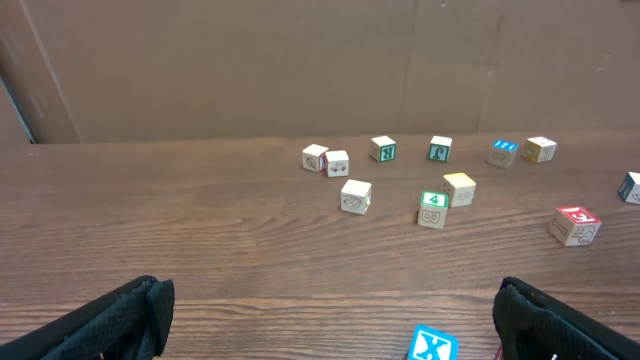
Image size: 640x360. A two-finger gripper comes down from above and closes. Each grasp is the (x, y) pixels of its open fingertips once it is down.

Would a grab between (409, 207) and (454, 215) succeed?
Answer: Yes

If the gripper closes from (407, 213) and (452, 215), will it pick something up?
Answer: Yes

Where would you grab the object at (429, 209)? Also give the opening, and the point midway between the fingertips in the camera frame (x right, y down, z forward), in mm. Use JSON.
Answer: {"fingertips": [[409, 212], [453, 219]], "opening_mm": 51, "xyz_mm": [130, 41, 384]}

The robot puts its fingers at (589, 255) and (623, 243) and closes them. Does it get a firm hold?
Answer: No

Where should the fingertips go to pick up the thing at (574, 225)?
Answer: [[544, 236], [601, 232]]

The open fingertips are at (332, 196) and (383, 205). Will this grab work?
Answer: Yes

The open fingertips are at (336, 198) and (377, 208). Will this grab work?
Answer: Yes

